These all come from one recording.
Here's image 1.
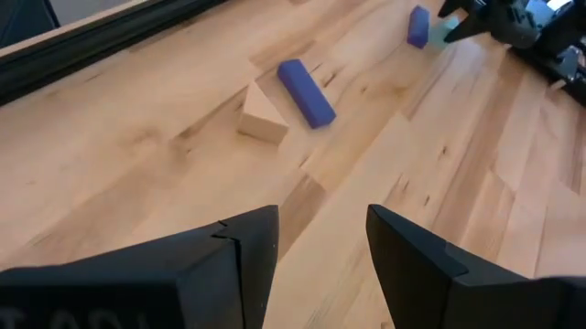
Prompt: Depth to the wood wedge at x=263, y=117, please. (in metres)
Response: Roughly 0.249 metres

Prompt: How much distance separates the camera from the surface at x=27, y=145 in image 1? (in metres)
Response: Roughly 0.209 metres

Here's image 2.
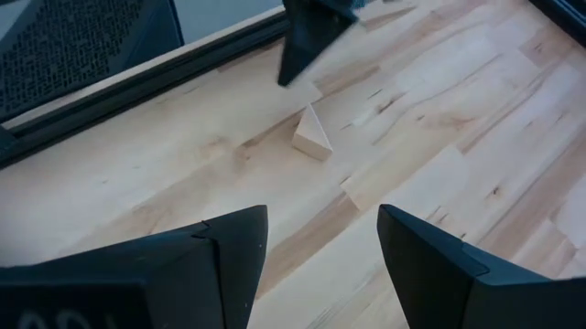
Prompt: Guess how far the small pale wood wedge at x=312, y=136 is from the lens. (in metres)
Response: Roughly 0.294 metres

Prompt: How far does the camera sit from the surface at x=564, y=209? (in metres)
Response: Roughly 0.343 metres

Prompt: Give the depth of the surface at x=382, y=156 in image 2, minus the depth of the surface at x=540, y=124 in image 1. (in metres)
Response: -0.109 metres

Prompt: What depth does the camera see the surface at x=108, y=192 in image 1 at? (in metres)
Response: Roughly 0.213 metres

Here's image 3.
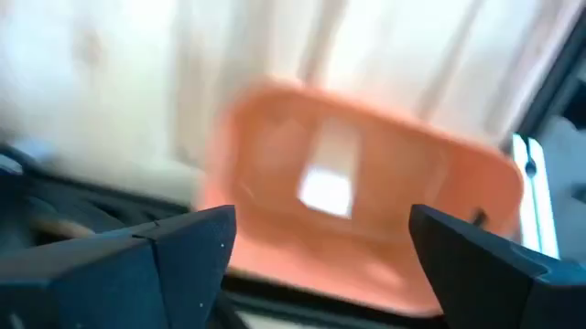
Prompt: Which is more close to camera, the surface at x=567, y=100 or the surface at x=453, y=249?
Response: The surface at x=453, y=249

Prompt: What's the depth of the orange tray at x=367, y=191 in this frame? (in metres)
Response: Roughly 0.204 metres

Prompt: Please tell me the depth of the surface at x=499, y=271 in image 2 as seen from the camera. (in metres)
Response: Roughly 0.059 metres

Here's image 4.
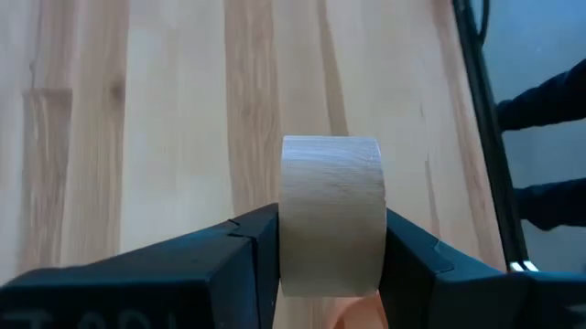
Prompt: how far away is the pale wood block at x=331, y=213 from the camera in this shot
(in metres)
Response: Roughly 0.085 metres

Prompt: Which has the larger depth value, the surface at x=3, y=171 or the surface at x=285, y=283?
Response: The surface at x=3, y=171

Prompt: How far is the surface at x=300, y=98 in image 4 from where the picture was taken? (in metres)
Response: Roughly 0.273 metres

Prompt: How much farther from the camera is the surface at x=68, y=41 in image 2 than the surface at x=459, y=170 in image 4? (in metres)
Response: 0.352 metres

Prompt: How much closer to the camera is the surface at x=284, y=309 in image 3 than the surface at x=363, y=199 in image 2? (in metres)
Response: 0.110 metres

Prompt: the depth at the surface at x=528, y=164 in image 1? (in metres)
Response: Roughly 0.390 metres

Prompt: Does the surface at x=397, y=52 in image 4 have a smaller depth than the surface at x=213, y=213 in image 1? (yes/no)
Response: No

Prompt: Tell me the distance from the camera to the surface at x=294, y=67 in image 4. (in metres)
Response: Roughly 0.278 metres

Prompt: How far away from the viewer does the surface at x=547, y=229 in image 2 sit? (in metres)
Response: Roughly 0.329 metres

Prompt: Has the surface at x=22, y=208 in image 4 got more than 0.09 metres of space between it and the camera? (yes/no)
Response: Yes

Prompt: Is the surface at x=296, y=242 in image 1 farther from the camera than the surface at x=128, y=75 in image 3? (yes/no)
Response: Yes

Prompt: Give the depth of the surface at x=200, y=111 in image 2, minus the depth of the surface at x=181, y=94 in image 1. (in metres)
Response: 0.049 metres

